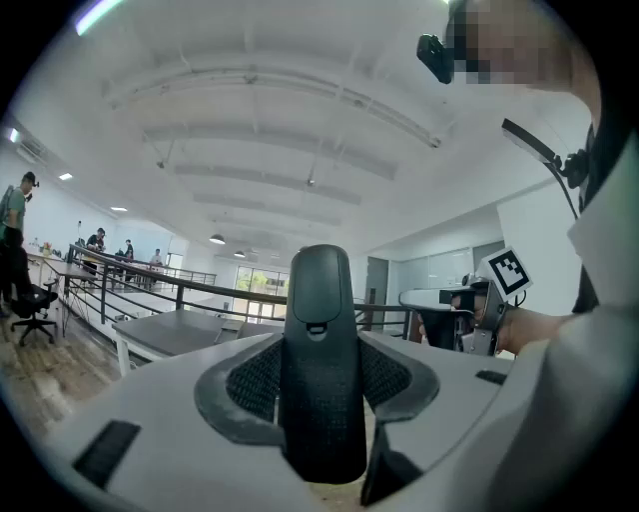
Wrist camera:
How far is it from point (354, 210) over to point (254, 307)? Give it in metres. Leave out the unit.
7.91

What is the distance between the camera and point (309, 198)? Give it in metres. Leave out the unit.
4.51

how far away is point (356, 123) from the camera in this shot
Give it in metres. Leave out the unit.
1.98

Point (325, 174) is how far from the camera? Give it in metres. Leave out the unit.
3.43

Calculate the distance from point (356, 123) to point (325, 174). Give it in metres. Leave out the unit.
1.54

How far does the camera sit from point (254, 307)? Give it in metres. Leave out the unit.
8.61

